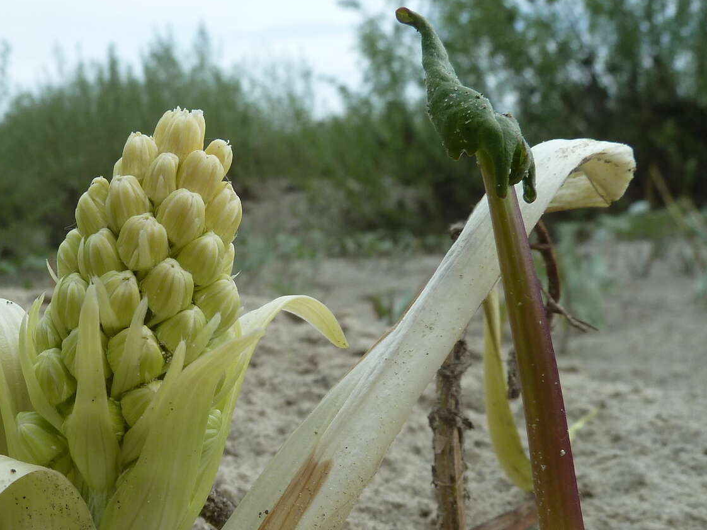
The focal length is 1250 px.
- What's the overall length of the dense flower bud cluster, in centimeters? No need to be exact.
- The physical length of the dense flower bud cluster comes to roughly 6 cm.
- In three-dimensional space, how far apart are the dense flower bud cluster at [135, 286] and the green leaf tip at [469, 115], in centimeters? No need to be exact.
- The vector from the dense flower bud cluster at [135, 286] to the green leaf tip at [469, 115] has a length of 5 cm.
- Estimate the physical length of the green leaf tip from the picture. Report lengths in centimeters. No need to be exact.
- The true length of the green leaf tip, not its pixel size, is 3 cm.
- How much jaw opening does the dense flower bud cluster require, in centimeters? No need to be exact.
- To grasp the dense flower bud cluster, the gripper must open about 3 cm.
